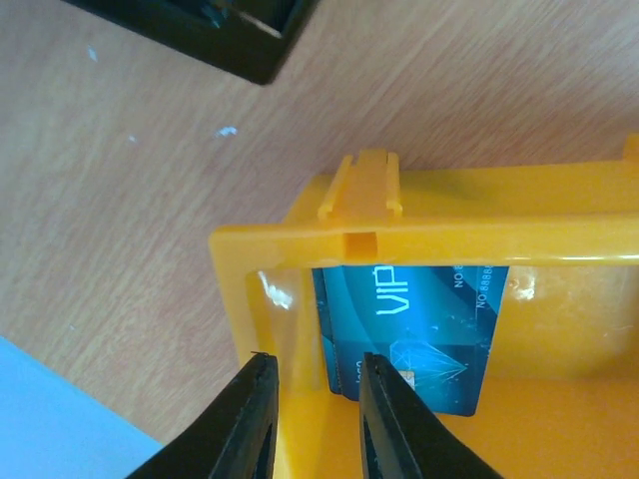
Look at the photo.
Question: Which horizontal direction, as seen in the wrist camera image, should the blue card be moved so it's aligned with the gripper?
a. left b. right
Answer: a

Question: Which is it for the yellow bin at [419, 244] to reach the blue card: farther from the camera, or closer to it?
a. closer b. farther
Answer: b

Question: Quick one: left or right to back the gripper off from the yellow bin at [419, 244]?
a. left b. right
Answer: a

